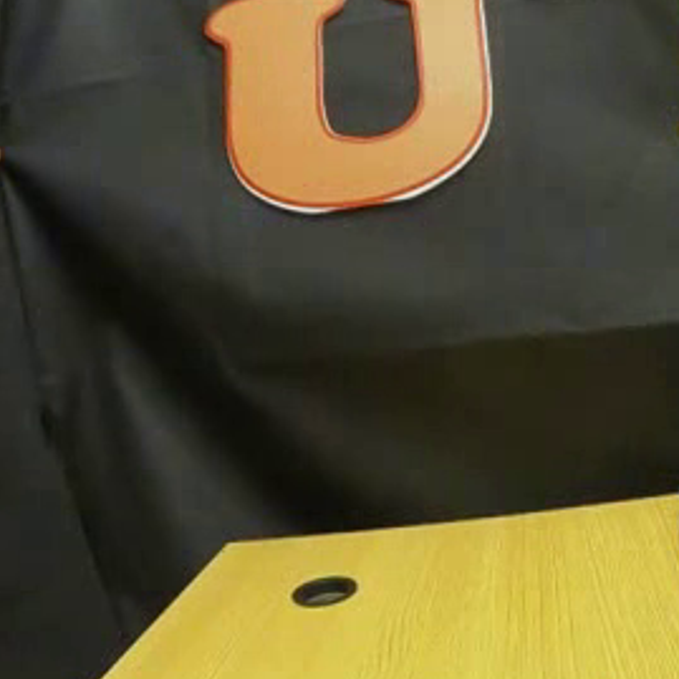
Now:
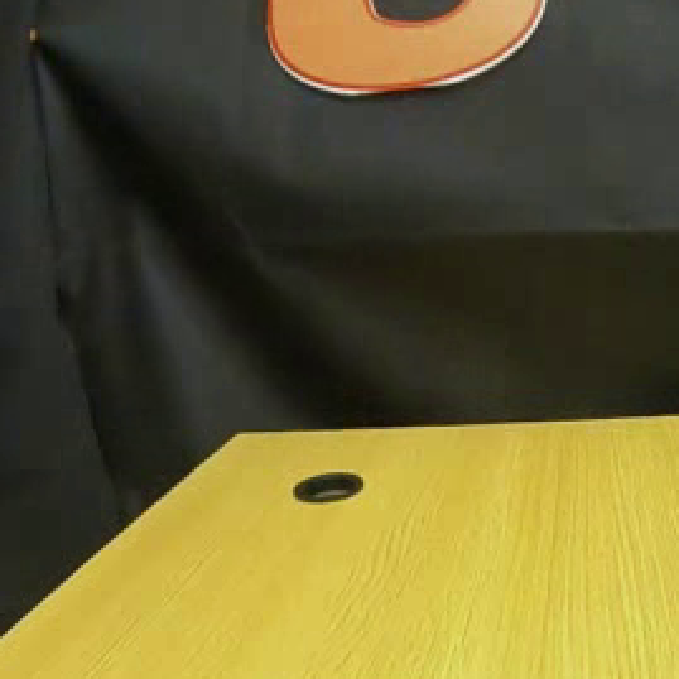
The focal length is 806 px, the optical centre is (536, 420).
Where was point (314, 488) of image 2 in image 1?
[310, 592]
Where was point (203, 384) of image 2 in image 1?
[191, 503]
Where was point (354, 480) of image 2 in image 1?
[347, 583]
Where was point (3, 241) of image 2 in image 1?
out of view
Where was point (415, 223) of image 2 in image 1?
[381, 332]
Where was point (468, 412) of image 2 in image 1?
[445, 507]
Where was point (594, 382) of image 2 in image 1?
[561, 471]
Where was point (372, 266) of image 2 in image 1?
[343, 374]
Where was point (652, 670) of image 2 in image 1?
out of view
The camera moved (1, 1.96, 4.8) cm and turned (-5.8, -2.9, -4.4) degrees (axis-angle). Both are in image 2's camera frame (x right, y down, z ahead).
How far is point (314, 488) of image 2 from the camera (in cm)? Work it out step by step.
In image 1: (310, 592)
Lens distortion: too large to triangulate
Estimated depth ≈ 60.4 cm
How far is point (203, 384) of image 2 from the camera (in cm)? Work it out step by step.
In image 1: (191, 503)
Lens distortion: too large to triangulate
Estimated depth ≈ 77.0 cm
